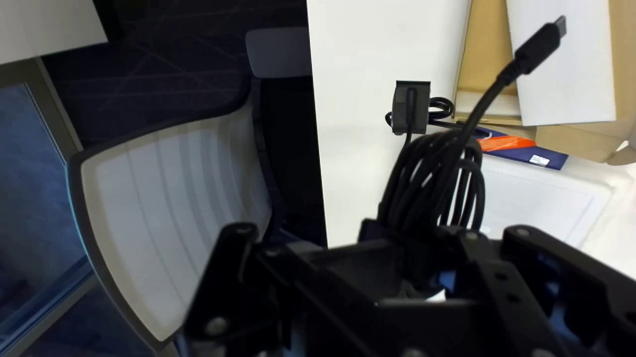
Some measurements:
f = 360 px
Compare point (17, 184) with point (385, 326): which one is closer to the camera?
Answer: point (385, 326)
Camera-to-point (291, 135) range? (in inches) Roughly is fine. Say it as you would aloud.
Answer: forty-three inches
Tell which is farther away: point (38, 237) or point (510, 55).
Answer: point (38, 237)
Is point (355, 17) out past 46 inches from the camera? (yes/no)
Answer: no
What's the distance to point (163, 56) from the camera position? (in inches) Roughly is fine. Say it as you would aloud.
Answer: sixty-three inches
